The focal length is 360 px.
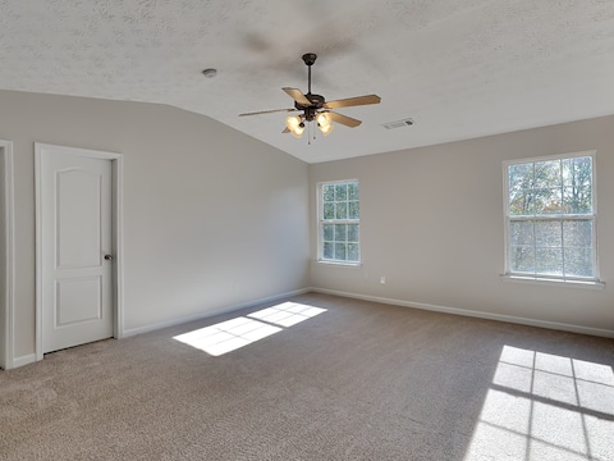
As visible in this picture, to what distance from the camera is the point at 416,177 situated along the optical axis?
5492 millimetres

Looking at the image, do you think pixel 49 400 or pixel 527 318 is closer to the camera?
pixel 49 400

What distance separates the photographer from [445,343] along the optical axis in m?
3.94

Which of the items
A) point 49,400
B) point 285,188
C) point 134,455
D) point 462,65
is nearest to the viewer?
point 134,455

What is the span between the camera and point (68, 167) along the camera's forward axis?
352 cm

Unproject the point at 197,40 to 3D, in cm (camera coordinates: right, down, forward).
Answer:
(-86, -148, 270)

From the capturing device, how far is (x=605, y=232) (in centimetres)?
421

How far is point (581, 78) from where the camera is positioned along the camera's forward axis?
3.51m

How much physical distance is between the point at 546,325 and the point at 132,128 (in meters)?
5.47

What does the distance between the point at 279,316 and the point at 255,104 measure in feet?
9.22

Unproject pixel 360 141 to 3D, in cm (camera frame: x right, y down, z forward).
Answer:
(77, -133, 538)

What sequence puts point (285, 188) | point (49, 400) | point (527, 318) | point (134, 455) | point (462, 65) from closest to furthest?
point (134, 455)
point (49, 400)
point (462, 65)
point (527, 318)
point (285, 188)

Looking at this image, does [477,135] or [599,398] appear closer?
[599,398]

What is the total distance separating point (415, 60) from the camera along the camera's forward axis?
10.7 feet

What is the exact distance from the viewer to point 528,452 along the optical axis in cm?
215

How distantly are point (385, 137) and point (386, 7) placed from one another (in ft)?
8.98

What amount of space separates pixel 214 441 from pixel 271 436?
0.35 m

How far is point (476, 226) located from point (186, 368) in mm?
4066

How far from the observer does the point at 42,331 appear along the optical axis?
3.31 meters

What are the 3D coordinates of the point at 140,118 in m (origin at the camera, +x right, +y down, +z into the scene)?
(-1.98, -1.32, 4.04)

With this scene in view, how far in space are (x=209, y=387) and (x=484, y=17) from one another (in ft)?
11.4

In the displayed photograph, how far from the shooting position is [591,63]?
3.26 metres

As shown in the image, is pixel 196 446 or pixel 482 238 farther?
pixel 482 238
